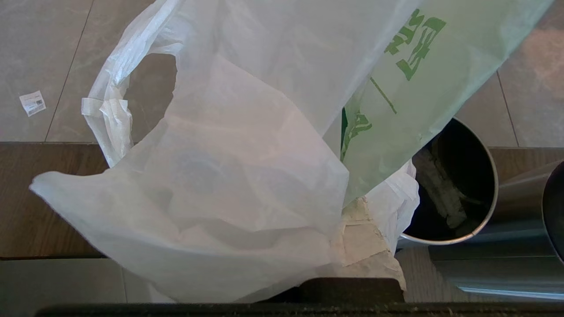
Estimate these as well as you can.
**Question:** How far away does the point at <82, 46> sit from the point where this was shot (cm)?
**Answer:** 84.2cm

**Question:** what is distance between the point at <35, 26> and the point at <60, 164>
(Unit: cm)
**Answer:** 50.5cm

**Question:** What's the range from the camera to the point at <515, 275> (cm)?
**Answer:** 44.9cm

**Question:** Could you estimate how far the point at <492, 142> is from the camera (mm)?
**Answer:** 714mm

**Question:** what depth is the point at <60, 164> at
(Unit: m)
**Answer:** 0.708m

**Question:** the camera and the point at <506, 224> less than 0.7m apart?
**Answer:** yes

